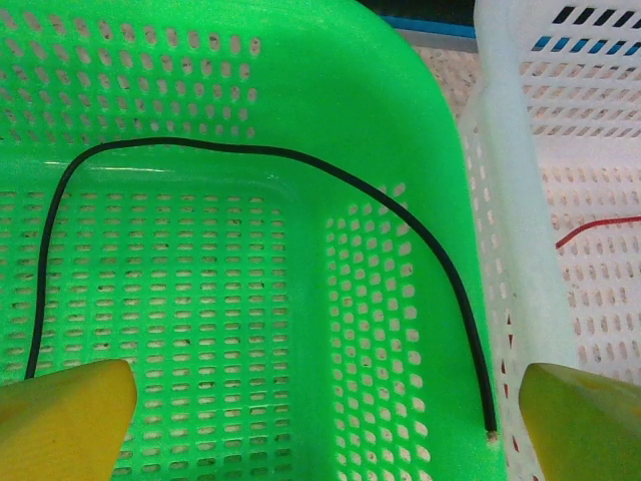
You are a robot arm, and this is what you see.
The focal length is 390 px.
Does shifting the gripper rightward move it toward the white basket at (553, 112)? Yes
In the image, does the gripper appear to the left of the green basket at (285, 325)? No
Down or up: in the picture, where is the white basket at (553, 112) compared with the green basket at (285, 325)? up
